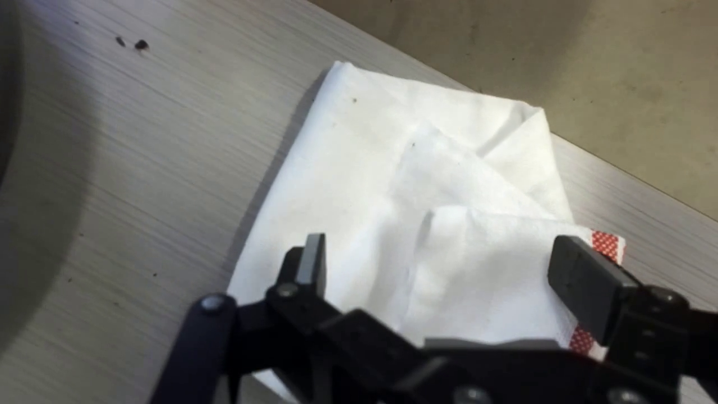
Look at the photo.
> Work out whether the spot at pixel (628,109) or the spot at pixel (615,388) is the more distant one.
the spot at pixel (628,109)
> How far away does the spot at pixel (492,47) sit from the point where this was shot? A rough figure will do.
roughly 127 centimeters
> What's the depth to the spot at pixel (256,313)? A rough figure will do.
roughly 11 centimeters
